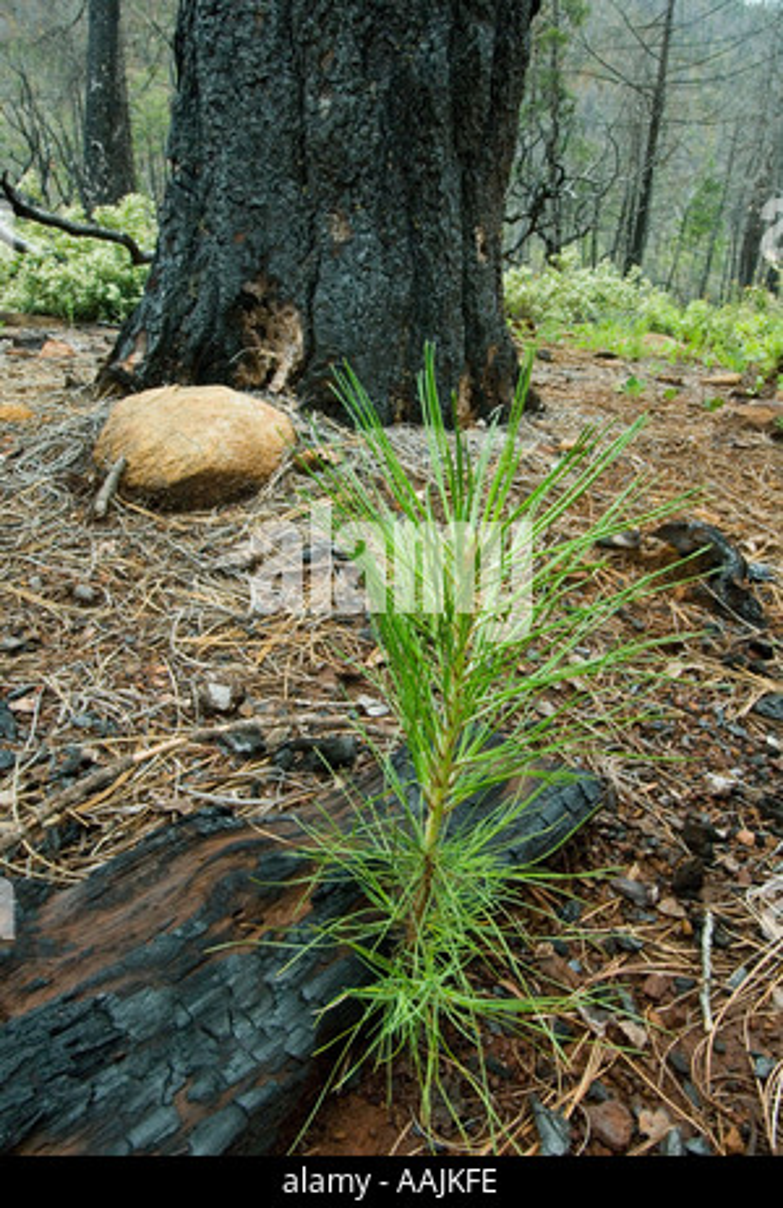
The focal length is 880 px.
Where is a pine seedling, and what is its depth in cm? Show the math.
Position in the image: (471, 716)
Opposite edges: (424, 1123), (525, 371)
Span in pixels = sqrt((525 - 424)^2 + (1123 - 371)^2) = 759 px
Real span ≈ 48.0 cm
Depth = focal length * real span / span in pixels = 880 * 48.0 / 759 = 55.7 cm
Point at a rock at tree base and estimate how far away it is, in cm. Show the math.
Position in the image: (194, 444)
Opposite edges: (95, 447), (293, 442)
Span in pixels = sqrt((293 - 95)^2 + (447 - 442)^2) = 198 px
Real span ≈ 25.0 cm
Depth = focal length * real span / span in pixels = 880 * 25.0 / 198 = 111.1 cm
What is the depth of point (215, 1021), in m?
0.53
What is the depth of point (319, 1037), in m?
0.53
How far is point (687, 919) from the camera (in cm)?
65.5
